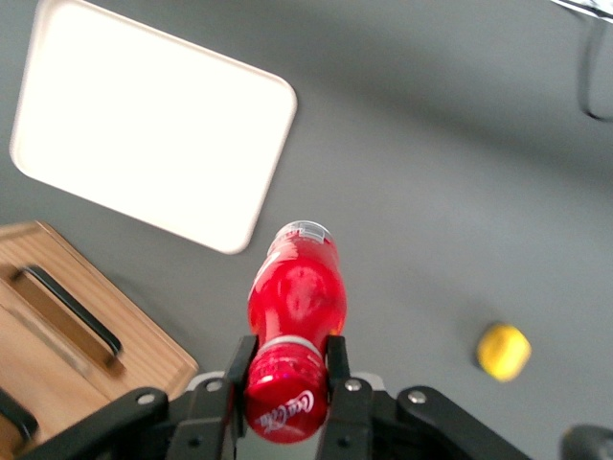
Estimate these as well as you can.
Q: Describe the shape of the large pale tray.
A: Rectangle with rounded corners
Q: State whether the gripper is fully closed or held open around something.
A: Held open around a bottle
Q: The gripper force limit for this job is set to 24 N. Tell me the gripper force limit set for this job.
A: 24 N
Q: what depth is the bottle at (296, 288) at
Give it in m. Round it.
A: 0.15 m
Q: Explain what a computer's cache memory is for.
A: Cache memory keeps frequently used data close to the processor so it can be reached faster.
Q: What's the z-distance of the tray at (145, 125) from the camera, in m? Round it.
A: 0.54 m
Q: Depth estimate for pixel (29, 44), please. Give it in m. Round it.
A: 0.52 m
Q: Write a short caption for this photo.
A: Gripper holding a red bottle above a grey surface
